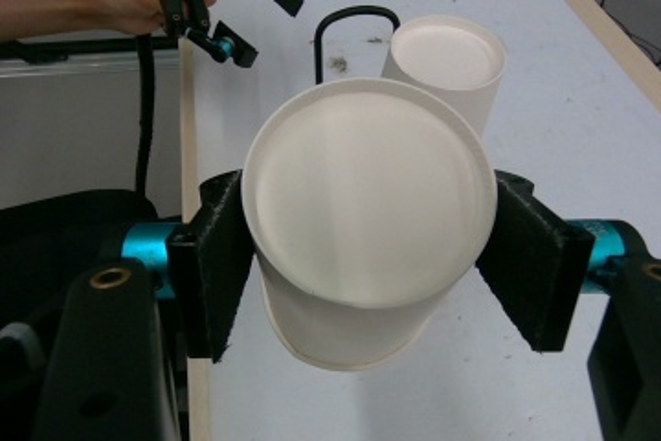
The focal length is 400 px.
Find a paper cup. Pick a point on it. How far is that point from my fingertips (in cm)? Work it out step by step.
Where the fingertips would meet: pixel (361, 243), depth: about 11.2 cm
Paper cup: pixel (369, 179), depth: about 10.0 cm
Forward = object depth - fingertip depth = 10.0 - 11.2 = -1.2 cm
Right of the fingertips: about 0.1 cm
Down from the fingertips: about -1.7 cm
Distance = sqrt(forward^2 + right^2 + down^2) = sqrt((-1.2)^2 + 0.1^2 + (-1.7)^2) = 2.1 cm
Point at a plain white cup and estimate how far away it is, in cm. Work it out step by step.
Pixel: (445, 59)
Edge pixels: (396, 30), (496, 89)
Apparent size = sqrt((496 - 396)^2 + (89 - 30)^2) = 116 px
Physical size: about 5.4 cm
Depth = focal length * physical size / apparent size = 400 * 5.4 / 116 = 18.6 cm
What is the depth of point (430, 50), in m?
0.184
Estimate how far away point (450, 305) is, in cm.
32.0
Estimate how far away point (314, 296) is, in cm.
8.8
